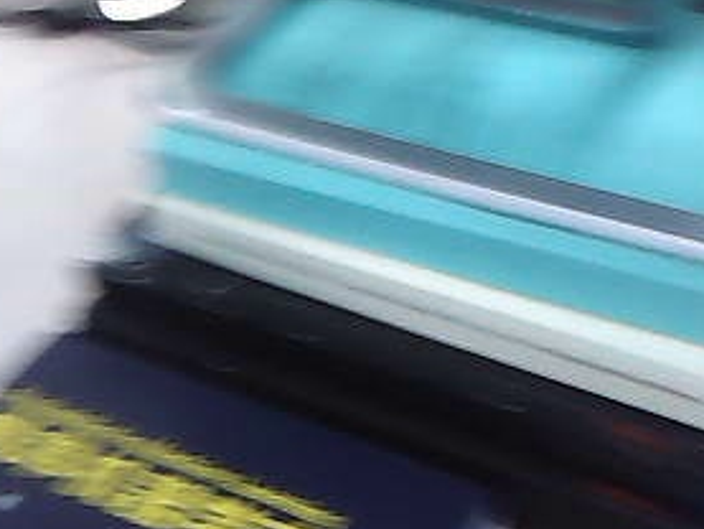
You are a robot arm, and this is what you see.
<question>the depth at pixel (527, 141)?
A: 89.6 centimeters B: 43.0 centimeters</question>
<answer>B</answer>
<question>Seen from the camera, which is farther off, pixel (529, 253) or pixel (275, 24)?
A: pixel (529, 253) B: pixel (275, 24)</question>
<answer>B</answer>
<question>Tell me the distance from the viewpoint to pixel (204, 387).
A: 9.5 centimeters B: 20.6 centimeters C: 44.6 centimeters D: 96.6 centimeters</question>
<answer>C</answer>
